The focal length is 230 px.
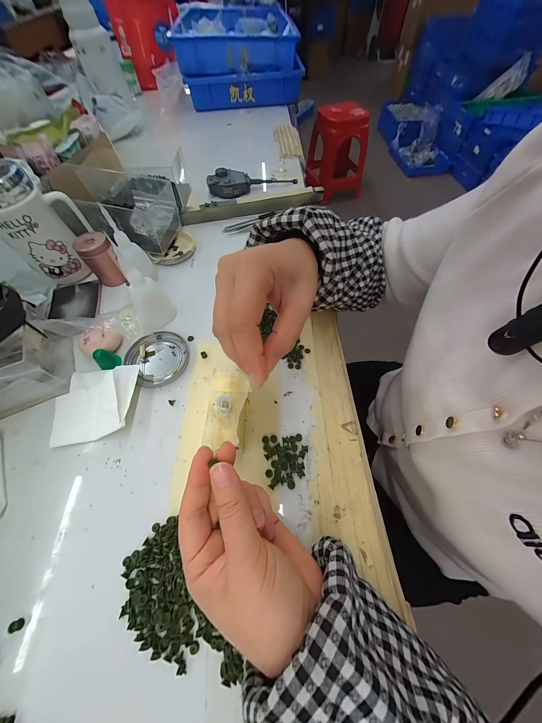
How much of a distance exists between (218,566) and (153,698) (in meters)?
0.13

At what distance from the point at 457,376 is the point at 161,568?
1.008 feet

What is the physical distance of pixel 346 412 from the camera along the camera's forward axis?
265 mm

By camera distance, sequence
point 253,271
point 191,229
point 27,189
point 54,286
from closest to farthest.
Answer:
1. point 253,271
2. point 27,189
3. point 54,286
4. point 191,229

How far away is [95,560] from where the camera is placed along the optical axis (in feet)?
0.68

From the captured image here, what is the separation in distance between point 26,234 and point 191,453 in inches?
14.06

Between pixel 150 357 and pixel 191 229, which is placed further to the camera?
pixel 191 229

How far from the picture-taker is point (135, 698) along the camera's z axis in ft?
0.55

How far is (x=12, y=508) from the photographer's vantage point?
228 mm

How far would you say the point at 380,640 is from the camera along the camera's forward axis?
0.445 ft

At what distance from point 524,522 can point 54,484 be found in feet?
1.27

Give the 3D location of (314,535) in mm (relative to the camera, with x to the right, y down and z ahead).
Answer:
(40, 157, 211)

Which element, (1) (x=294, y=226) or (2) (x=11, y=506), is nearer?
(1) (x=294, y=226)

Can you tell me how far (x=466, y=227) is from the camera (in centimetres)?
20.6

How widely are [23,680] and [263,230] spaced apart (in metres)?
0.40

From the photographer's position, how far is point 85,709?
0.550 feet

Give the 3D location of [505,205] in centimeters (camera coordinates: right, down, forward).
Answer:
(18.3, -12.2, 18.3)

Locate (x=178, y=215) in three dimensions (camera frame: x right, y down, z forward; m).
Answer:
(-0.165, -0.260, 0.416)

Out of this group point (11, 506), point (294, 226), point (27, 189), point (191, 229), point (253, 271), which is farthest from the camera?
point (191, 229)

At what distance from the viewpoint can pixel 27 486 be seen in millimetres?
238

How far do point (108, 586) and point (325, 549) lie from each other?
0.620ft

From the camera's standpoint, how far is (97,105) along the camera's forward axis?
0.61 metres

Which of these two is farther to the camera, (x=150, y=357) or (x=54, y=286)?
(x=54, y=286)
